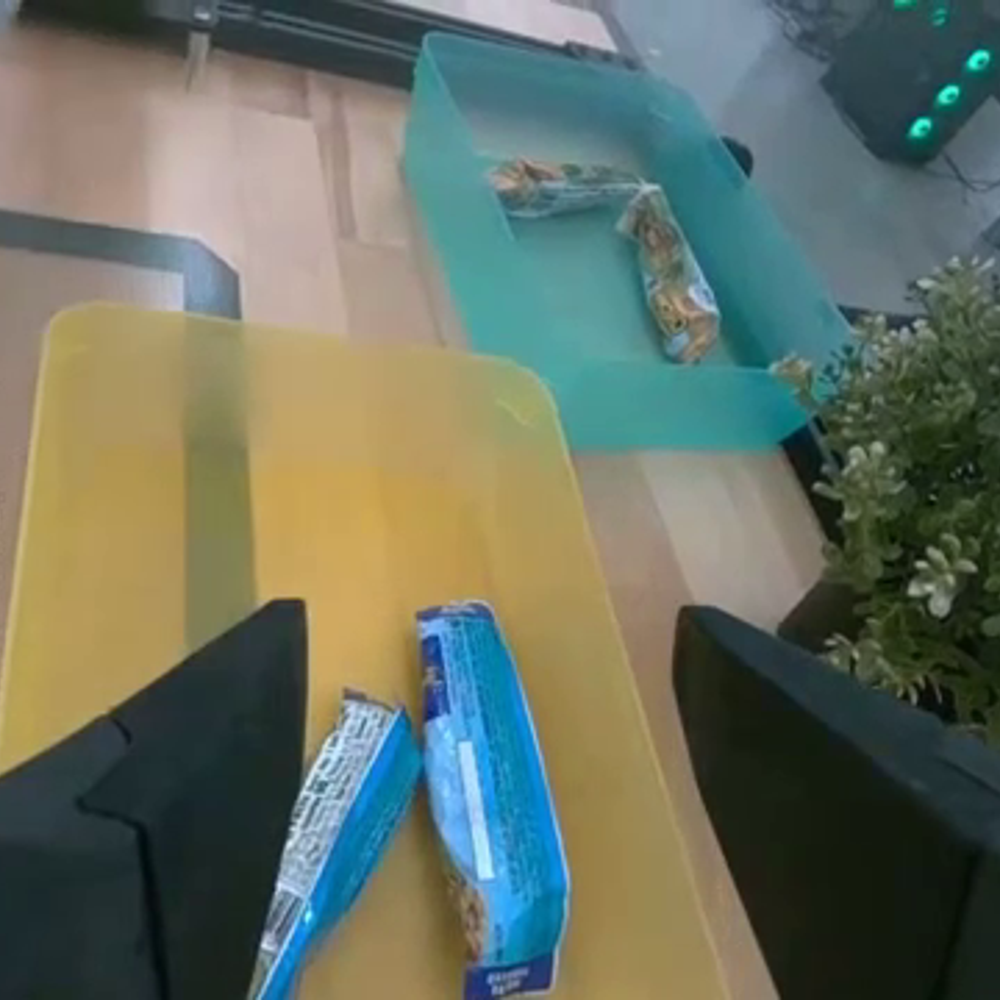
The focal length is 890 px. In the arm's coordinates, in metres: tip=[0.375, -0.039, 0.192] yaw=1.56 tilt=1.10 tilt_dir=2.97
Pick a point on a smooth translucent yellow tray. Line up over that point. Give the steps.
Smooth translucent yellow tray: pixel (273, 462)
Where the gripper would land: (229, 996)
Offset right in the image ≈ -0.009 m (measured in the arm's xy plane; from this camera angle, the point appears right of the landing spot)
Offset up in the image ≈ 0.198 m
Image right, in the arm's axes = (cos(yaw), sin(yaw)) = (cos(1.56), sin(1.56)) = (0.011, 1.000)
Image up, in the arm's axes = (-sin(yaw), cos(yaw)) = (-1.000, 0.011)
Move = offset right × image right + offset up × image up = -0.009 × (0.011, 1.000) + 0.198 × (-1.000, 0.011) = (-0.198, -0.007) m
New position = tip + move = (0.375, -0.039) + (-0.198, -0.007) = (0.177, -0.046) m
Distance to move = √((-0.198)² + (-0.007)²) = 0.198 m
Already lined up (within 0.02 m)? 0.198 ≥ 0.02, so no
